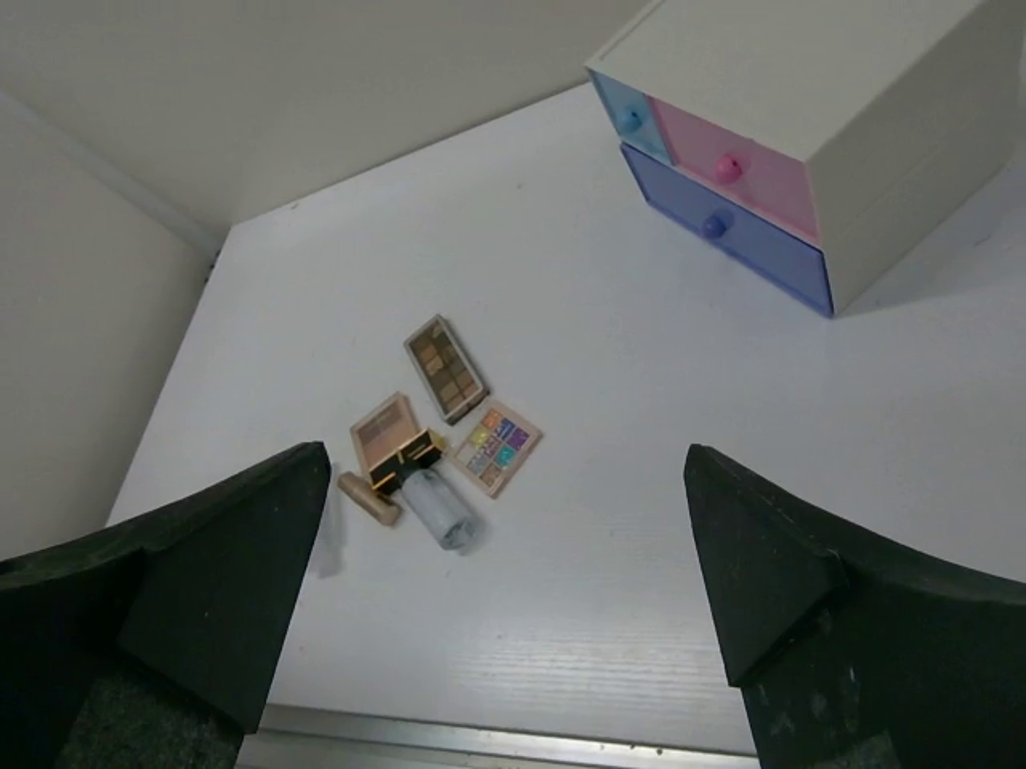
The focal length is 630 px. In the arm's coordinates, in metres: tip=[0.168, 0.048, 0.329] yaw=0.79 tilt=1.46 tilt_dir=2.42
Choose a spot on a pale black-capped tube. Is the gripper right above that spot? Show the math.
Pale black-capped tube: pixel (441, 502)
Spot straight below the gripper: (774, 658)
Gap right in the picture ≈ -0.227 m
Gap up in the picture ≈ 0.130 m
Picture right, in the arm's axes = (cos(yaw), sin(yaw)) = (cos(0.79), sin(0.79)) = (0.704, 0.710)
Picture up, in the arm's axes = (-sin(yaw), cos(yaw)) = (-0.710, 0.704)
Move = gap right × picture right + gap up × picture up = -0.227 × (0.704, 0.710) + 0.130 × (-0.710, 0.704) = (-0.252, -0.070) m
Target = tip + move = (0.168, 0.048) + (-0.252, -0.070) = (-0.084, -0.022) m
Distance to move = √((-0.252)² + (-0.070)²) = 0.262 m
Lined up (within 0.02 m)? 0.262 ≥ 0.02, so no
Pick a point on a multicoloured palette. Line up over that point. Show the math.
Multicoloured palette: pixel (499, 447)
Spot straight below the gripper: (774, 658)
Gap right in the picture ≈ -0.195 m
Gap up in the picture ≈ 0.187 m
Picture right, in the arm's axes = (cos(yaw), sin(yaw)) = (cos(0.79), sin(0.79)) = (0.704, 0.710)
Picture up, in the arm's axes = (-sin(yaw), cos(yaw)) = (-0.710, 0.704)
Move = gap right × picture right + gap up × picture up = -0.195 × (0.704, 0.710) + 0.187 × (-0.710, 0.704) = (-0.270, -0.007) m
Target = tip + move = (0.168, 0.048) + (-0.270, -0.007) = (-0.102, 0.041) m
Distance to move = √((-0.270)² + (-0.007)²) = 0.270 m
Lined up before moving (within 0.02 m)? 0.270 ≥ 0.02, so no
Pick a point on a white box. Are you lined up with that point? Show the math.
White box: pixel (786, 144)
Spot straight below the gripper: (774, 658)
Gap right in the picture ≈ 0.089 m
Gap up in the picture ≈ 0.247 m
Picture right, in the arm's axes = (cos(yaw), sin(yaw)) = (cos(0.79), sin(0.79)) = (0.704, 0.710)
Picture up, in the arm's axes = (-sin(yaw), cos(yaw)) = (-0.710, 0.704)
Move = gap right × picture right + gap up × picture up = 0.089 × (0.704, 0.710) + 0.247 × (-0.710, 0.704) = (-0.113, 0.237) m
Target = tip + move = (0.168, 0.048) + (-0.113, 0.237) = (0.055, 0.285) m
Distance to move = √((-0.113)² + 0.237²) = 0.263 m
Lined up (within 0.02 m)? 0.263 ≥ 0.02, so no
